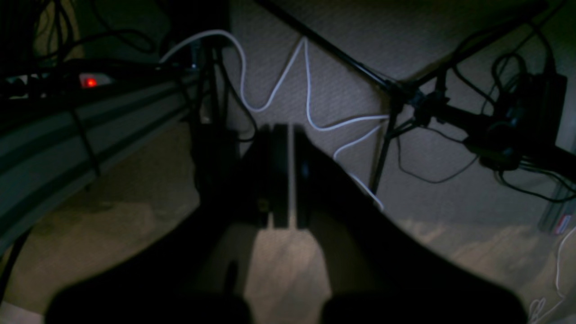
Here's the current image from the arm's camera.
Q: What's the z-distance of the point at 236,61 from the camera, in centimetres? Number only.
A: 52.1
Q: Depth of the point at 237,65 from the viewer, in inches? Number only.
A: 20.6
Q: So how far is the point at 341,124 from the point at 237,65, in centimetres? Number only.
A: 27.0
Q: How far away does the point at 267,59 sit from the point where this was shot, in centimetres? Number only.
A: 52.4
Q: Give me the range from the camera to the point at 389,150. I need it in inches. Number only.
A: 23.9
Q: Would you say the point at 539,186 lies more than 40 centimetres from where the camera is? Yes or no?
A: Yes
